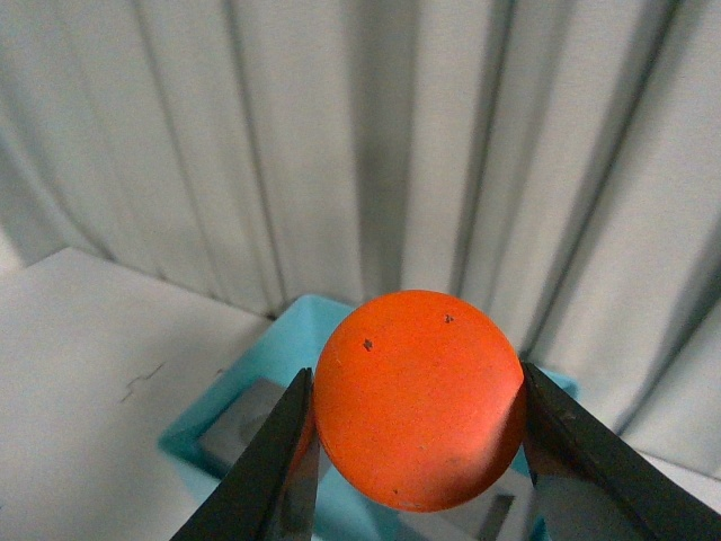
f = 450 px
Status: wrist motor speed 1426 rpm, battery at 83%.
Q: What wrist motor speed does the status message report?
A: 1426 rpm
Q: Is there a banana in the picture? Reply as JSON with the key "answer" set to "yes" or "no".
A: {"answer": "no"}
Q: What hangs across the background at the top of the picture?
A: It is a pale grey curtain hanging in folds.
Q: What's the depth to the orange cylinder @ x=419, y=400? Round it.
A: 3 inches.
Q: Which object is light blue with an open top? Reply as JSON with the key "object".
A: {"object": "box"}
